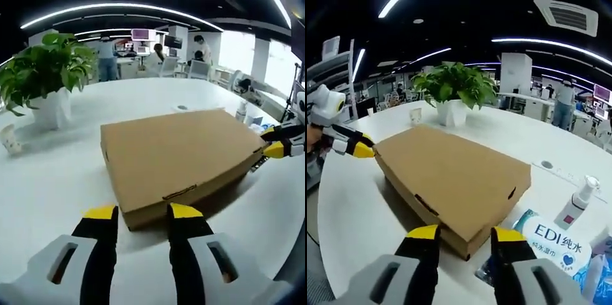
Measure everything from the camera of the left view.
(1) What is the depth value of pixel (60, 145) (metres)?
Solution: 0.301 metres
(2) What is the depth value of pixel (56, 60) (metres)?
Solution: 0.225 metres
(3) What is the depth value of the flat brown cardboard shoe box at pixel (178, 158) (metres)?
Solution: 0.167 metres
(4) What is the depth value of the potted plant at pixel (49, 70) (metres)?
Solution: 0.219 metres
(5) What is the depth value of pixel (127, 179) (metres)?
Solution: 0.139 metres
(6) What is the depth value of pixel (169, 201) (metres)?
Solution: 0.132 metres
